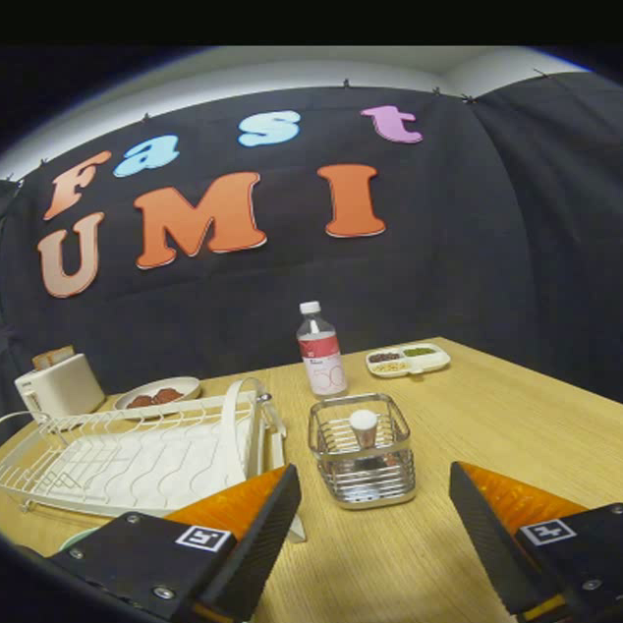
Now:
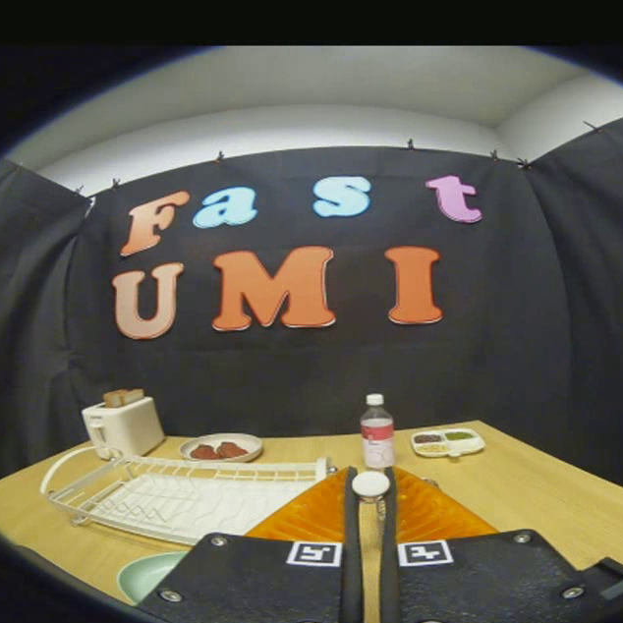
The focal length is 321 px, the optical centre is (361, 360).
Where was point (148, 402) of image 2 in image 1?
[79, 359]
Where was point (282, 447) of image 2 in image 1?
[223, 385]
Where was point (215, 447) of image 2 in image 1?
[153, 396]
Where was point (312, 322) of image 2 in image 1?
[242, 245]
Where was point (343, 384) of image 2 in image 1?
[282, 308]
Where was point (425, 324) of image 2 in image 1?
[368, 237]
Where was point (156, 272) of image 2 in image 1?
[78, 226]
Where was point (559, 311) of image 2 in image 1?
[514, 223]
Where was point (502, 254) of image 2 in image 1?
[448, 166]
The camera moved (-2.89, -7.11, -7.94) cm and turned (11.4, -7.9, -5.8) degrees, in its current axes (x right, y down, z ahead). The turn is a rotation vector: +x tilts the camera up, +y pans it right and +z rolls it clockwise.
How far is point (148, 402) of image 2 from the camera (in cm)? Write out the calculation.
Same point in image 1: (79, 359)
Lens distortion: too large to triangulate
Estimated depth: about 68.4 cm
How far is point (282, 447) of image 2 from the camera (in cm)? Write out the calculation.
Same point in image 1: (223, 385)
Lens distortion: too large to triangulate
Estimated depth: about 73.3 cm
